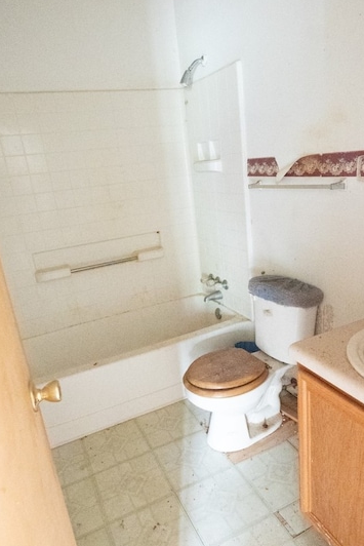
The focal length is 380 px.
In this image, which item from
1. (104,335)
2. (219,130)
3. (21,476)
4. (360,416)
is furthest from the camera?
(104,335)

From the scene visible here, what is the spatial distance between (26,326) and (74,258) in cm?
52

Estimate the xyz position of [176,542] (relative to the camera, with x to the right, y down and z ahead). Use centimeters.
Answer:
(-1, 99, 137)

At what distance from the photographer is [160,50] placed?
242 cm

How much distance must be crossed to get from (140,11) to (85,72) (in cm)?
50

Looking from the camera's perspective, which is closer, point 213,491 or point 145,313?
point 213,491

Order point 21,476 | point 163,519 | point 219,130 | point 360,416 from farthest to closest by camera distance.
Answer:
point 219,130
point 163,519
point 360,416
point 21,476

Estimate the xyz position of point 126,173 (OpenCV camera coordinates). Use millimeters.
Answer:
(-354, -645, 2515)

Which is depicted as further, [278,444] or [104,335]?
[104,335]

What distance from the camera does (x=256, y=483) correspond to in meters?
1.56

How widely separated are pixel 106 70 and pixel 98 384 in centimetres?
184

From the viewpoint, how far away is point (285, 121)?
1654mm

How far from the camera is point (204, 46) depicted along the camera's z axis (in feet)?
7.04

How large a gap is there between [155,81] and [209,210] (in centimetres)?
89

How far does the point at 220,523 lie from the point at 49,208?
1.92 m

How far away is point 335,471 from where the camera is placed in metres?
1.03

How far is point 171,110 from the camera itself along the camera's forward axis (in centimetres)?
254

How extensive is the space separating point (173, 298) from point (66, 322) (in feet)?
2.50

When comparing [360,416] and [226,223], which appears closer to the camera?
[360,416]

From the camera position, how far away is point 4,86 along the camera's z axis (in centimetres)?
218

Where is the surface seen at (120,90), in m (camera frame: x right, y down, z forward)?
(-0.37, -1.13, 2.40)

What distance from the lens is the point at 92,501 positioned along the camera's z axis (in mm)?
1598

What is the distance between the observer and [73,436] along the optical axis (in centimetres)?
197
